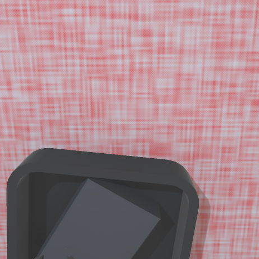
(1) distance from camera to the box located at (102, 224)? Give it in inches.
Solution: Looks like 6.6in.
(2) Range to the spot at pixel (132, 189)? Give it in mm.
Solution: Somewhere near 180mm.
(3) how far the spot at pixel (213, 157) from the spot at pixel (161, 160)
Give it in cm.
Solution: Approximately 3.2cm.
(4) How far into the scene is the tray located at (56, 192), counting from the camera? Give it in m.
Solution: The tray located at (56, 192) sits about 0.185m away.
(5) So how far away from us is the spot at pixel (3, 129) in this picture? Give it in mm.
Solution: Roughly 177mm from the viewpoint.
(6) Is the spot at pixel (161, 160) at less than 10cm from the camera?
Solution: No
